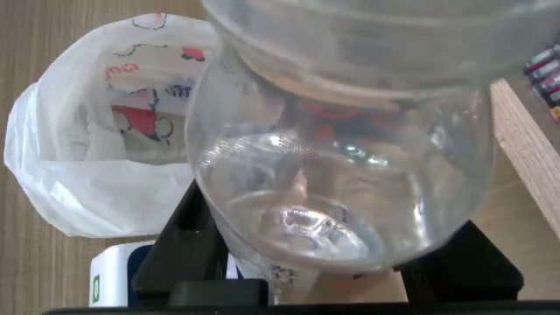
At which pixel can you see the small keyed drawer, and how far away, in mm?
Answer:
not found
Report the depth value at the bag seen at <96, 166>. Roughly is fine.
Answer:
184 millimeters
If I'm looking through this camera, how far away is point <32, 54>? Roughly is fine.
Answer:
265 millimeters
